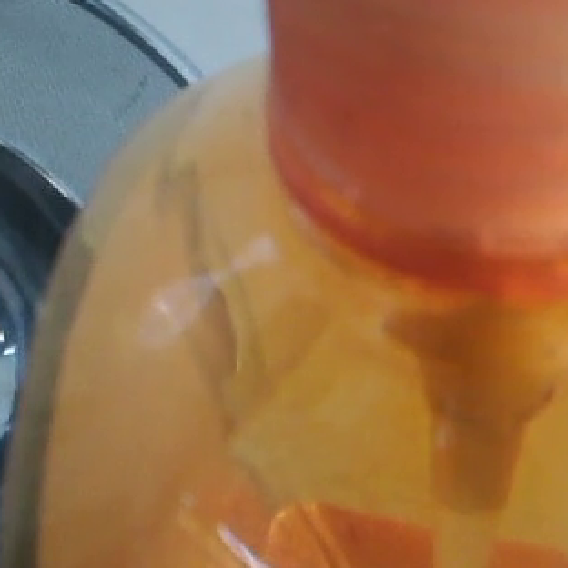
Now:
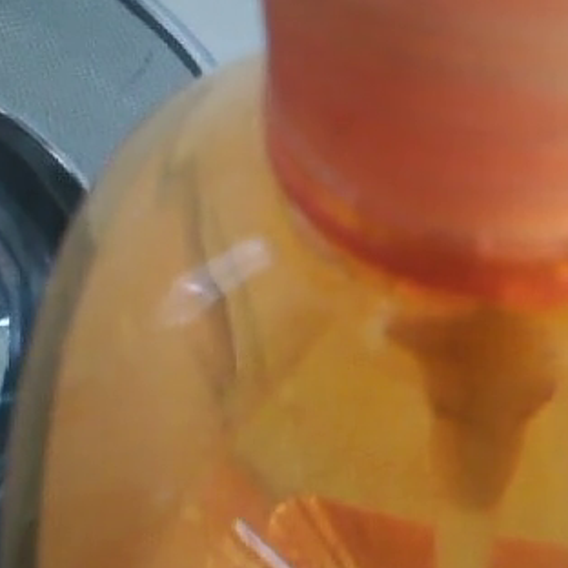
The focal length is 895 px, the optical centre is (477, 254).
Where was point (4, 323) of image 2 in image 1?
[11, 351]
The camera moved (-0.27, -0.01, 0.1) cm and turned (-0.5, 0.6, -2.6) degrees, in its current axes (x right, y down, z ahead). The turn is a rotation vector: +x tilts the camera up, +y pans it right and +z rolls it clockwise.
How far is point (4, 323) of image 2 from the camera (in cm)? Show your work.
Match in image 1: (11, 351)
Lens distortion: small
Without the rotation = (11, 351) rotated by (0.5, -0.6, 2.6) degrees = (-4, 322)
Shift in x = -4 − 4 = -8 px, too small to triangulate
Depth by eye ≈ 20.3 cm
